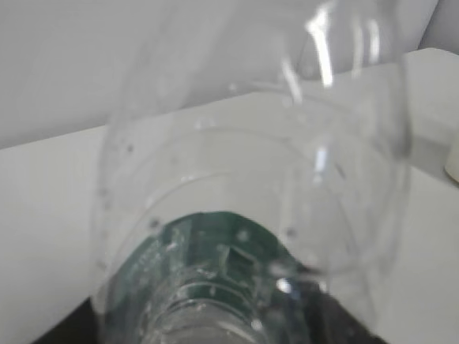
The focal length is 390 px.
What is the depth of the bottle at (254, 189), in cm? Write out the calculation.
Real size ≈ 23.0 cm
Edges: (97, 189), (406, 189)
Size in the image = 406 - 97 = 309 px
Distance = focal length · real size / size in the image = 390 · 23.0 / 309 = 29.0 cm
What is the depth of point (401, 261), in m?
0.233
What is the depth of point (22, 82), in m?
0.259
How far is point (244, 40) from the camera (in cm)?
39.7
